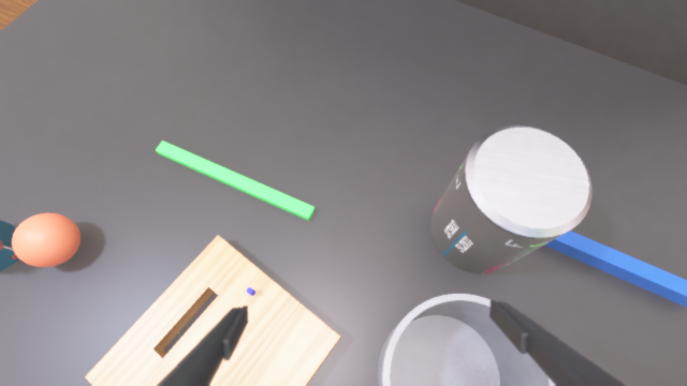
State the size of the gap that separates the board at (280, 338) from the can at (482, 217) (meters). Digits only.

0.104

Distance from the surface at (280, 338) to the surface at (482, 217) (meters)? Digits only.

0.165

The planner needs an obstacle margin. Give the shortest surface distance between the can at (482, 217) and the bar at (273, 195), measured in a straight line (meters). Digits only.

0.100

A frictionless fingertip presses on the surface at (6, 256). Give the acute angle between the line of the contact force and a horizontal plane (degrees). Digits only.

0

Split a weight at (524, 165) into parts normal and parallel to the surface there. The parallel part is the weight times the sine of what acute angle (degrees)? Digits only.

0

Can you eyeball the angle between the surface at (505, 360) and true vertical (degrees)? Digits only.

2

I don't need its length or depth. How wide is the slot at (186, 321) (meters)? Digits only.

0.011

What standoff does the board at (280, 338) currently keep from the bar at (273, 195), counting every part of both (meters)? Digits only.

0.046

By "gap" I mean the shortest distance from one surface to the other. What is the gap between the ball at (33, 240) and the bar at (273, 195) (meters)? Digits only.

0.088

